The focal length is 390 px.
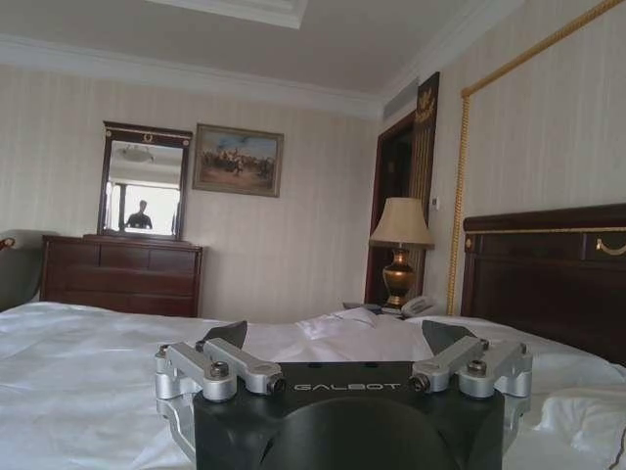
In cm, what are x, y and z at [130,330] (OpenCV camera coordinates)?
(-62.6, 30.6, 130.5)

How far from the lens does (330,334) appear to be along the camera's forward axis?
136.3 centimetres

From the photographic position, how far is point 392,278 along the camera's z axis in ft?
8.24

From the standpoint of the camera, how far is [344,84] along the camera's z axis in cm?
365.2

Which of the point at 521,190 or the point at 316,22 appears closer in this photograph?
the point at 521,190

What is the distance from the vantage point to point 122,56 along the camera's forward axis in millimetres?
3363

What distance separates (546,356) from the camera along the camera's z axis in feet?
4.04

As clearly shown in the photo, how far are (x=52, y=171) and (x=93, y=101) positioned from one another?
27.87 inches

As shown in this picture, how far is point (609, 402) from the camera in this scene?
0.85 metres

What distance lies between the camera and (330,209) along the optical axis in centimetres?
378.7

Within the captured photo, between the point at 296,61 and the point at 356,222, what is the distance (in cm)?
157.1

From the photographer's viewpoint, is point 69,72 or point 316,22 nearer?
point 316,22

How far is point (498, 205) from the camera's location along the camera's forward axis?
6.472 ft

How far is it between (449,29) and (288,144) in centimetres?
169.9

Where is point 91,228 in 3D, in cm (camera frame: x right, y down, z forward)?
(-195.5, -10.4, 336.0)

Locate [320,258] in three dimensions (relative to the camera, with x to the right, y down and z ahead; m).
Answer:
(0.057, 0.170, 3.770)

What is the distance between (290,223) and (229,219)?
22.46 inches

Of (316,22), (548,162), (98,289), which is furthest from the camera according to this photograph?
(98,289)

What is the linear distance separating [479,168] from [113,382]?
201.7cm

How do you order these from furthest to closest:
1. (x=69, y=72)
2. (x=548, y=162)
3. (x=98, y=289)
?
1. (x=69, y=72)
2. (x=98, y=289)
3. (x=548, y=162)

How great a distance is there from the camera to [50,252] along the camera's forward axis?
2865mm

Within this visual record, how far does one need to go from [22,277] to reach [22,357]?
2.43 metres

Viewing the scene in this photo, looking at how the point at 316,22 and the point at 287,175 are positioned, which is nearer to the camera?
the point at 316,22
